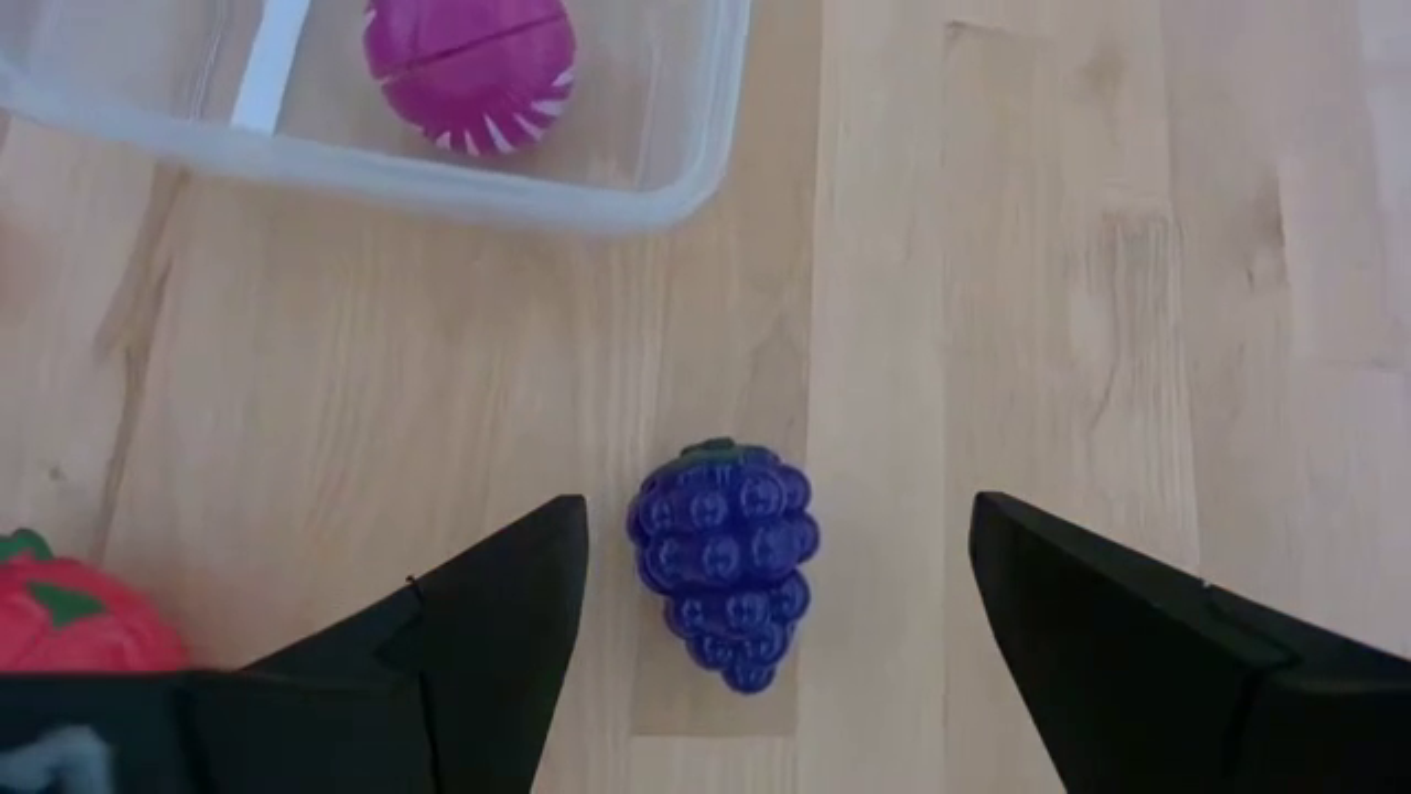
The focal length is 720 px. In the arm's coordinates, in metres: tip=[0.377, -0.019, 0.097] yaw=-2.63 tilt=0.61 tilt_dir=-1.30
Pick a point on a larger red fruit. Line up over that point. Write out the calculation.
Larger red fruit: at (80, 627)
Going straight down, the gripper lands at: (710, 538)
Offset right in the image ≈ -0.132 m
Offset up in the image ≈ -0.019 m
Image right, in the arm's axes = (cos(yaw), sin(yaw)) = (cos(-2.63), sin(-2.63)) = (-0.872, -0.490)
Image up, in the arm's axes = (-sin(yaw), cos(yaw)) = (0.490, -0.872)
Move = offset right * image right + offset up * image up = -0.132 * (-0.872, -0.490) + (-0.019) * (0.490, -0.872) = (0.106, 0.081) m
Target = tip + move = (0.377, -0.019) + (0.106, 0.081) = (0.483, 0.062) m
Distance to move = sqrt(0.106^2 + 0.081^2) = 0.133 m
Lined up already (within 0.02 m)? 0.133 >= 0.02, so no
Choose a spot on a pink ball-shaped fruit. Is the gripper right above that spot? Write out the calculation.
Pink ball-shaped fruit: at (468, 56)
Going straight down, the gripper lands at: (710, 538)
Offset right in the image ≈ -0.063 m
Offset up in the image ≈ 0.119 m
Image right, in the arm's axes = (cos(yaw), sin(yaw)) = (cos(-2.63), sin(-2.63)) = (-0.872, -0.490)
Image up, in the arm's axes = (-sin(yaw), cos(yaw)) = (0.490, -0.872)
Move = offset right * image right + offset up * image up = -0.063 * (-0.872, -0.490) + 0.119 * (0.490, -0.872) = (0.113, -0.073) m
Target = tip + move = (0.377, -0.019) + (0.113, -0.073) = (0.490, -0.092) m
Distance to move = sqrt(0.113^2 + (-0.073)^2) = 0.135 m
Lined up (within 0.02 m)? 0.135 >= 0.02, so no
